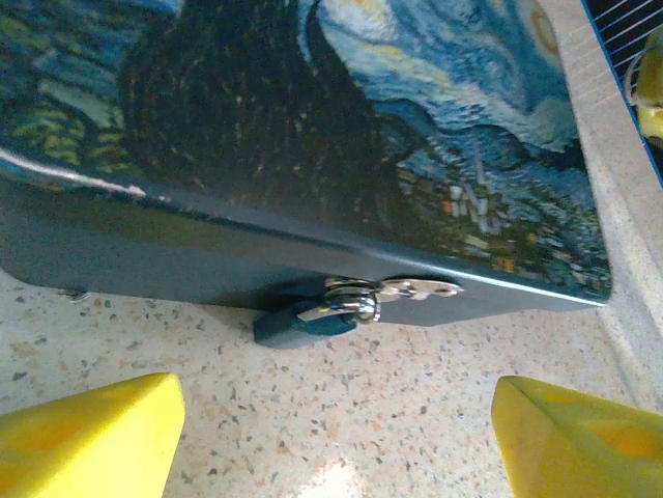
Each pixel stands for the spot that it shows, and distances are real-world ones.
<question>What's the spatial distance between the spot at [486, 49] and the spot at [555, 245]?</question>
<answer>Looks like 0.063 m.</answer>
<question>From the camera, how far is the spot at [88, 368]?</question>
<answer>Estimated at 0.105 m.</answer>
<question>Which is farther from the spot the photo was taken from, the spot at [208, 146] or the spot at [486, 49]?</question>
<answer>I'd go with the spot at [486, 49].</answer>
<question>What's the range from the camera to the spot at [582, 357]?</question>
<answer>Somewhere near 0.267 m.</answer>
